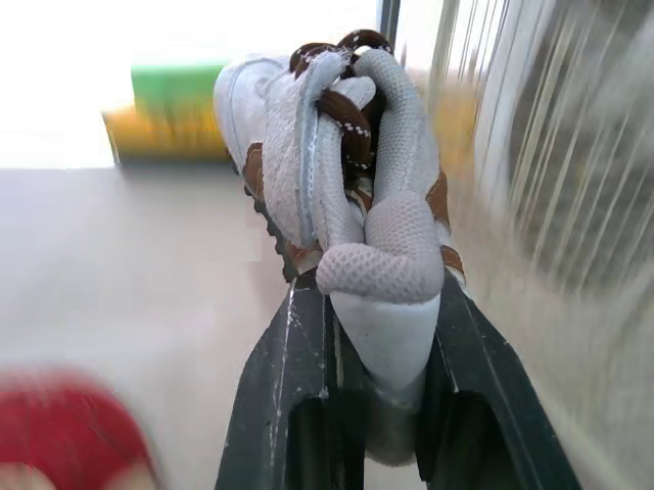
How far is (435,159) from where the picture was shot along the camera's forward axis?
77 millimetres

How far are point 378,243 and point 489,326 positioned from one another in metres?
0.022

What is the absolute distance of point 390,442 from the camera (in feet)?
0.215

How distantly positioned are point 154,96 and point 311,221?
437mm

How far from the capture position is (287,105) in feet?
0.236

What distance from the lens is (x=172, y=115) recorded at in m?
0.428

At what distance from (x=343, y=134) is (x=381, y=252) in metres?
0.024

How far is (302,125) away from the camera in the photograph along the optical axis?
6.9cm

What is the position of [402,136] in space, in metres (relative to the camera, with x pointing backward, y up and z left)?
(-0.072, 0.019, -0.013)

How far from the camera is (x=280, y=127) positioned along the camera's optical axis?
0.241ft

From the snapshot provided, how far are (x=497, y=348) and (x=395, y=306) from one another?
0.017 meters

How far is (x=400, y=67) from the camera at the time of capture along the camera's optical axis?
7.6cm

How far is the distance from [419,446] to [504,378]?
0.063 feet

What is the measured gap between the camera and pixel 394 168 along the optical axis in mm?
69

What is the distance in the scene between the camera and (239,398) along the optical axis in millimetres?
58

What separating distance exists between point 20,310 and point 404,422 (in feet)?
1.001

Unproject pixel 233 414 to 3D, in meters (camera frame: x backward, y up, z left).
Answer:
(-0.057, -0.024, 0.014)

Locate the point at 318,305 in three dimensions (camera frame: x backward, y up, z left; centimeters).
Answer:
(-6.4, -1.0, 0.2)
